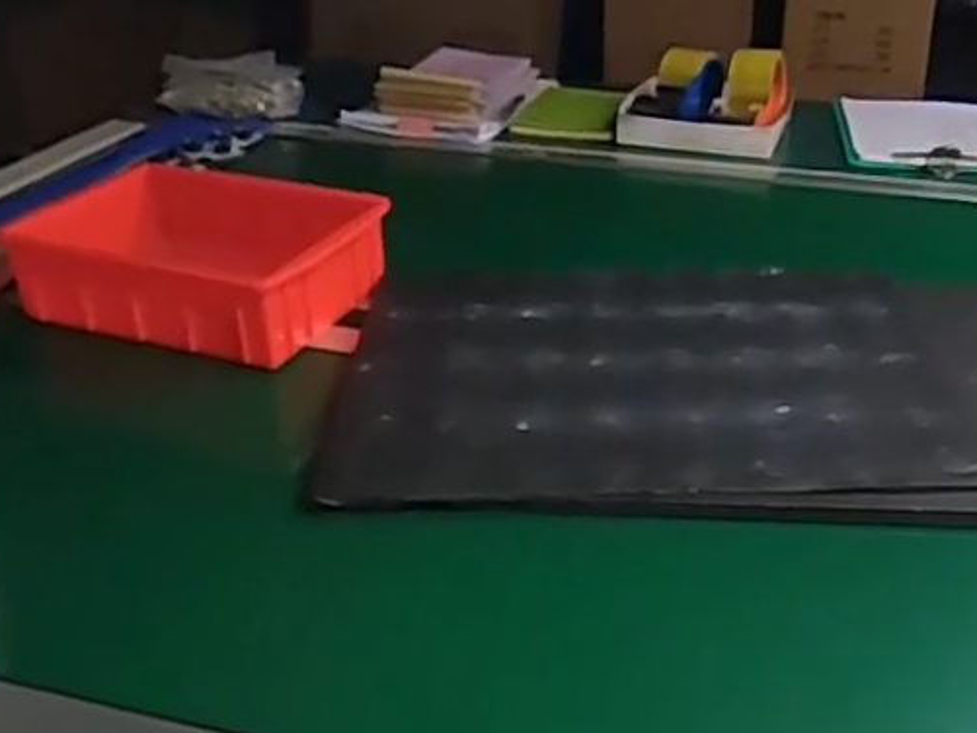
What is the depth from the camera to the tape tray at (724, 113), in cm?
144.5
